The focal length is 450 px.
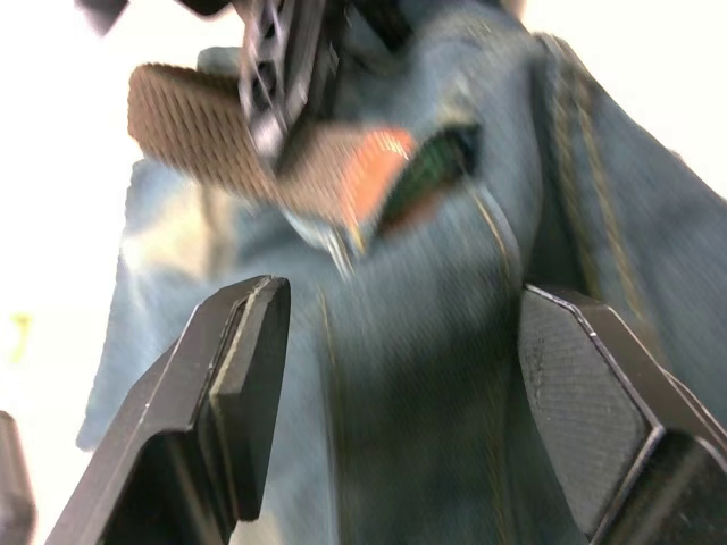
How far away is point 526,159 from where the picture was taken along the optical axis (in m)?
0.092

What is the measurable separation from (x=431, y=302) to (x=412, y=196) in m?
0.025

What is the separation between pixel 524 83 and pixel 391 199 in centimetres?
4.0

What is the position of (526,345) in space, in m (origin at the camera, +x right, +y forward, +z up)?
(0.031, 0.084, -0.014)

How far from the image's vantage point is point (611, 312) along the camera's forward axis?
7.0 cm

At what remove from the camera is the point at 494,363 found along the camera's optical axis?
0.088 m

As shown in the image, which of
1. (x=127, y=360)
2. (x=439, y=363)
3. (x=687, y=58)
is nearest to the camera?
(x=439, y=363)

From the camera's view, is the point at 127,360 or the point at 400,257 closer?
the point at 400,257

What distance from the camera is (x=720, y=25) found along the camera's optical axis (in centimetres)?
11.8

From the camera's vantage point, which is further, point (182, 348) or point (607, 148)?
point (607, 148)

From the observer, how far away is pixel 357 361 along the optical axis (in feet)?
0.295

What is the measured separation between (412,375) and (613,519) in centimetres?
3.9

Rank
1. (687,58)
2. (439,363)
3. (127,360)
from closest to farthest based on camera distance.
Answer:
(439,363), (687,58), (127,360)

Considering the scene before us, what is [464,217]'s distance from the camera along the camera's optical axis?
89mm

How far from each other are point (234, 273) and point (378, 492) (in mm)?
77

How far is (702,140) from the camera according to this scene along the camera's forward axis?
0.112m

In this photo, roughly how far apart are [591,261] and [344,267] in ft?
0.181

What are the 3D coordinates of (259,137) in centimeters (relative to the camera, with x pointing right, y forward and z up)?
(-3.0, 13.0, 3.9)

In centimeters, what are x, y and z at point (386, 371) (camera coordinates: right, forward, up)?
(0.5, 8.8, -2.0)

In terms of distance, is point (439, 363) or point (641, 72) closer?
point (439, 363)

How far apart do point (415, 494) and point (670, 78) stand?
128 millimetres

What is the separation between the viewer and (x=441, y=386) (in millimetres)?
87

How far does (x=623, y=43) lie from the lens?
0.134 m
